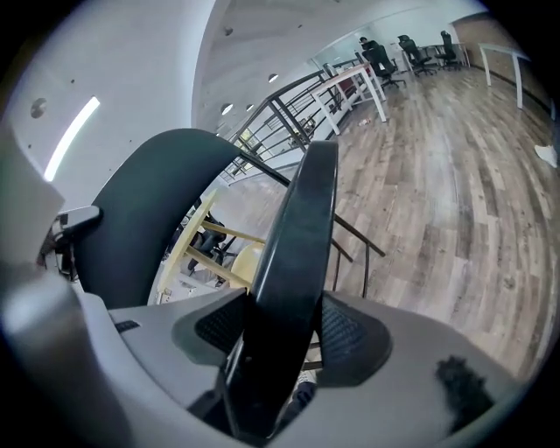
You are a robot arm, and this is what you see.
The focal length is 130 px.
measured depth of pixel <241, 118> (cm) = 580.6
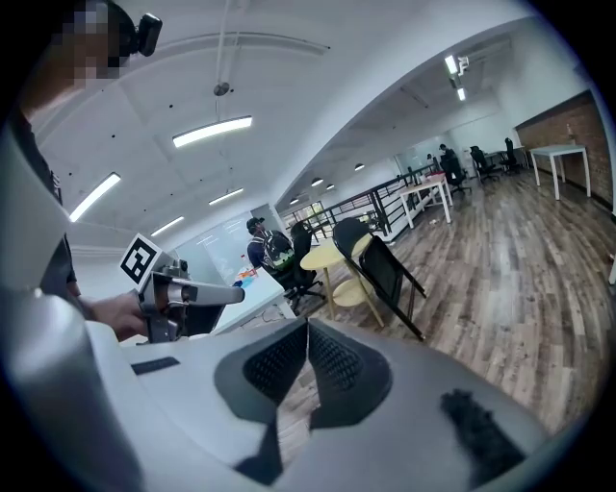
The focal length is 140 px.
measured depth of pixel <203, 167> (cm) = 331.4
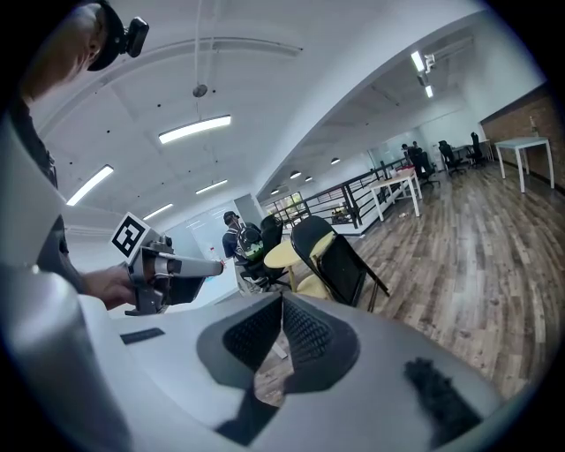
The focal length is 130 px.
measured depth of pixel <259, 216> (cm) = 596.4
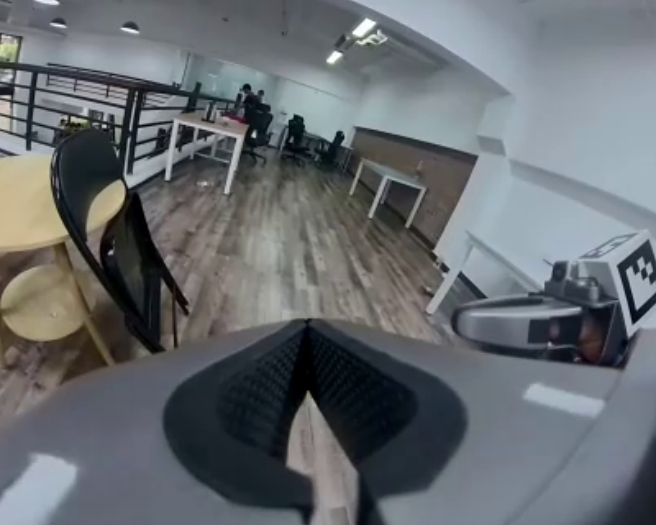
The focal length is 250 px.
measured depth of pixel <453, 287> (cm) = 263.5
